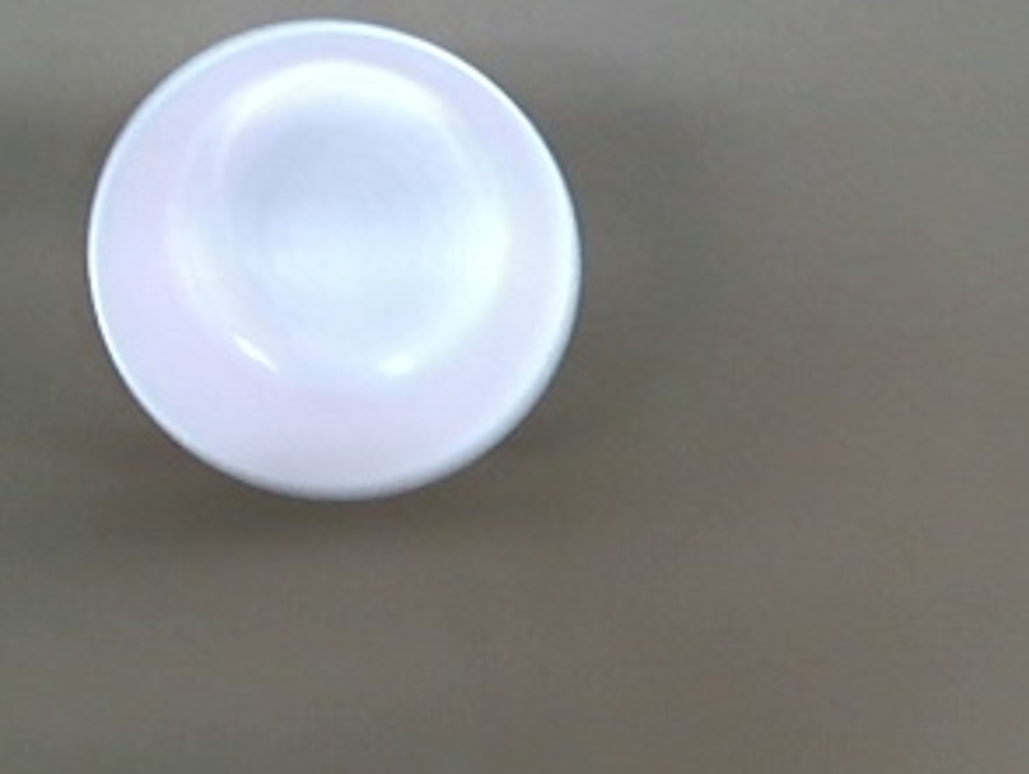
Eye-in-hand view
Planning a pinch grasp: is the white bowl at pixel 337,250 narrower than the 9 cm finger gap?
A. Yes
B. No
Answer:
B
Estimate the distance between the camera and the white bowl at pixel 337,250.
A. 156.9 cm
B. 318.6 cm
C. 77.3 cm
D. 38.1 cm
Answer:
D
